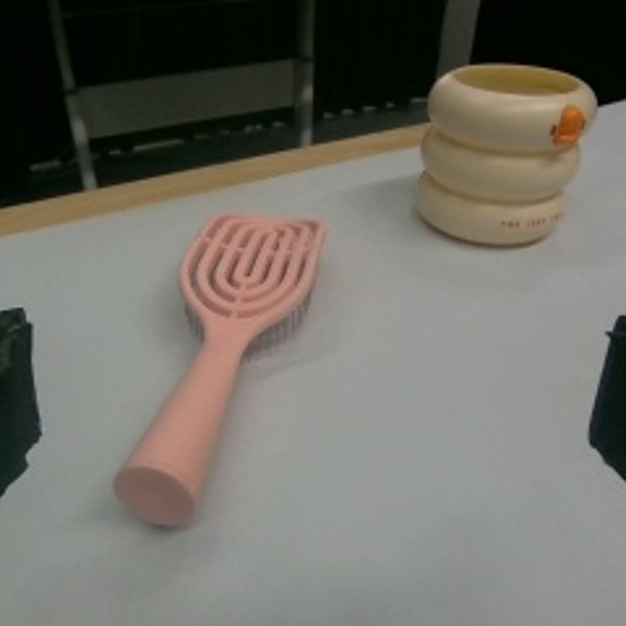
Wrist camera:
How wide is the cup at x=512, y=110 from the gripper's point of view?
3.8 inches
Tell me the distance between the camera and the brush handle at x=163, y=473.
7.7 inches
